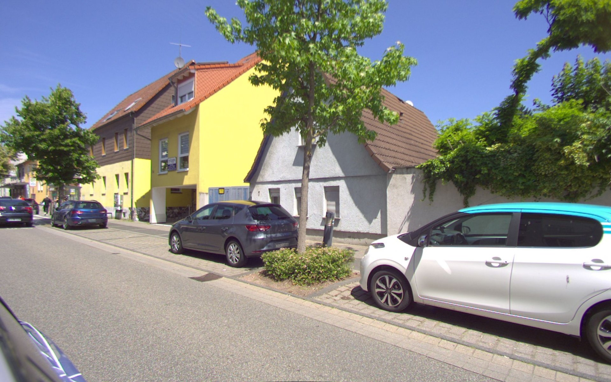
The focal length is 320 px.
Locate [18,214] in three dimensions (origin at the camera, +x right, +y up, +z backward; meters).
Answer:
(-14.11, -1.19, -15.85)

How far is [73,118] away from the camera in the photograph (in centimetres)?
1803

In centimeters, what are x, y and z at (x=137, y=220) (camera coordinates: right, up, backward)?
(-1072, -196, -2084)

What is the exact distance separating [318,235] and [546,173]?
6.54 m

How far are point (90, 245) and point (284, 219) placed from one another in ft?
23.9

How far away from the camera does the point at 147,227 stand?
1688 centimetres

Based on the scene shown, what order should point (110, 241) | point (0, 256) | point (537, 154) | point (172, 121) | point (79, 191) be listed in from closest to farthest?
point (537, 154), point (0, 256), point (110, 241), point (172, 121), point (79, 191)

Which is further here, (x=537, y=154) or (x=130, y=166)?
(x=130, y=166)

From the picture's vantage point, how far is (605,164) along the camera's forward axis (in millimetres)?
5727

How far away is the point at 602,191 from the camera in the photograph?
20.0 feet

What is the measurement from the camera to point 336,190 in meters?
10.5

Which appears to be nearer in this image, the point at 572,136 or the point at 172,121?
the point at 572,136

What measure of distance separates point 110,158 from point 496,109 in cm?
2474

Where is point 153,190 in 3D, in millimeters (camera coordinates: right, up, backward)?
(-8844, -7, -19026)

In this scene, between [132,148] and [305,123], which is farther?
[132,148]

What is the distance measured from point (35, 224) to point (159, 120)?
10.3 metres

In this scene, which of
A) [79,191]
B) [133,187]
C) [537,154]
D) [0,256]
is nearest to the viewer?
[537,154]

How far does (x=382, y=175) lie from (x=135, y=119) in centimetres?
1812

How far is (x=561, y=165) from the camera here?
20.2ft

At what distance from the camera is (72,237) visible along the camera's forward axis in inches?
502

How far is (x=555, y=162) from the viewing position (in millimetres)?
6203

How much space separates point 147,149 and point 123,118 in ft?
9.51

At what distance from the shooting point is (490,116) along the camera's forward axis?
7828 millimetres
